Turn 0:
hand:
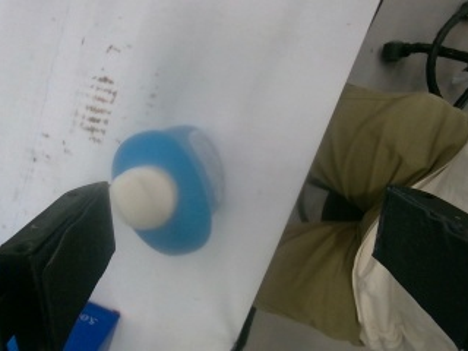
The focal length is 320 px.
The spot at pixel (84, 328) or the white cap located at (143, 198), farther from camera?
The spot at pixel (84, 328)
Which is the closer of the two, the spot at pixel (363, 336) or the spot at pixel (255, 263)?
The spot at pixel (255, 263)
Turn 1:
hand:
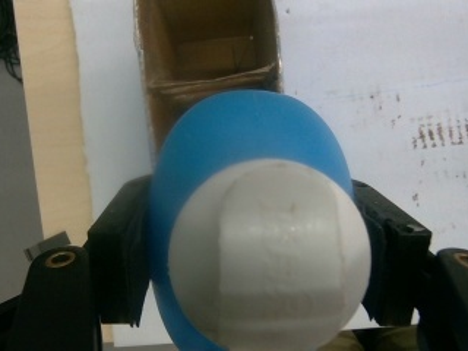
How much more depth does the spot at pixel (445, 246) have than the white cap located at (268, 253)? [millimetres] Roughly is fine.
Approx. 359 millimetres
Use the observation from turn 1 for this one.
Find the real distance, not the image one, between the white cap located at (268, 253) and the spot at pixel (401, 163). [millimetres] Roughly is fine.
Approx. 408 millimetres
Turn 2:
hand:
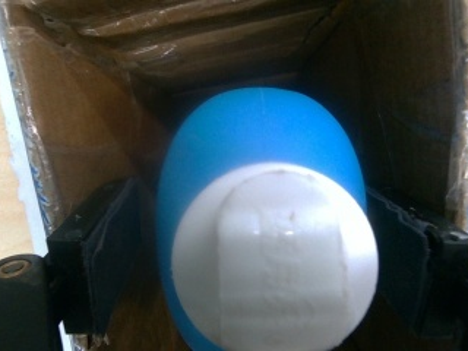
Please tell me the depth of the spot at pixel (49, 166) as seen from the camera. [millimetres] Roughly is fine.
Approx. 77 millimetres
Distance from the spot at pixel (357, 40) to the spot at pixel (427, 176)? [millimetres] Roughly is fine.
Approx. 64 millimetres
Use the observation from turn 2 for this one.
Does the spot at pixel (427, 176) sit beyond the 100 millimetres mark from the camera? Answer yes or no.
No
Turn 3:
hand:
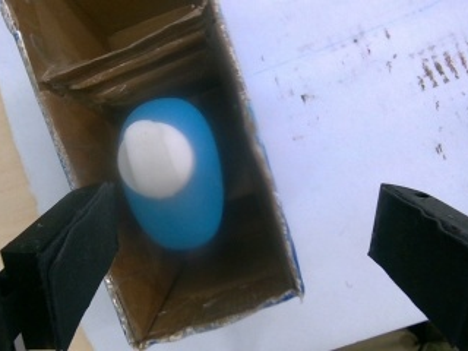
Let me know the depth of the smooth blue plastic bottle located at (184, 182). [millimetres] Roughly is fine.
Approx. 139 millimetres
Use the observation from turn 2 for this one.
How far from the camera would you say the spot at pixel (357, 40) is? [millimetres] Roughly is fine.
Approx. 116 millimetres
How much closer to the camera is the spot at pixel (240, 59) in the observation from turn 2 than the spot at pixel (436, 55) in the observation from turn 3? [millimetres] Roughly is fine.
163 millimetres
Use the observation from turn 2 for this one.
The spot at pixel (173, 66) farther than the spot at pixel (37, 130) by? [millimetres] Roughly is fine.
Approx. 81 millimetres
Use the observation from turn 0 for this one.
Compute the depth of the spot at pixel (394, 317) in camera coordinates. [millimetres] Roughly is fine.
Approx. 438 millimetres
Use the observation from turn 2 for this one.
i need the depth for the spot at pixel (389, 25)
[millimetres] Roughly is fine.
Approx. 94 millimetres
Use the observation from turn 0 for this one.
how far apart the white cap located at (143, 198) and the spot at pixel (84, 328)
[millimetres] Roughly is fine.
Approx. 265 millimetres
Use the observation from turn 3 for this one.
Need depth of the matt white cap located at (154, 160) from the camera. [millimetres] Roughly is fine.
Approx. 129 millimetres
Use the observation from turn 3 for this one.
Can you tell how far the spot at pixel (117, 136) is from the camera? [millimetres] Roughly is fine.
Approx. 241 millimetres
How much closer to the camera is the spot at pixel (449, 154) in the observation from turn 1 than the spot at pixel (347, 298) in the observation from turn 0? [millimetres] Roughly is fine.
62 millimetres
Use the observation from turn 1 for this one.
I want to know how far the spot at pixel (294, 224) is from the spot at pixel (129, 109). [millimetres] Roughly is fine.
Approx. 393 millimetres
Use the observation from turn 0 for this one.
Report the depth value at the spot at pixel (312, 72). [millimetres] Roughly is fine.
Approx. 331 millimetres
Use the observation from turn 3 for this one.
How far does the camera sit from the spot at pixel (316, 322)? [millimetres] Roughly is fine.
Approx. 335 millimetres
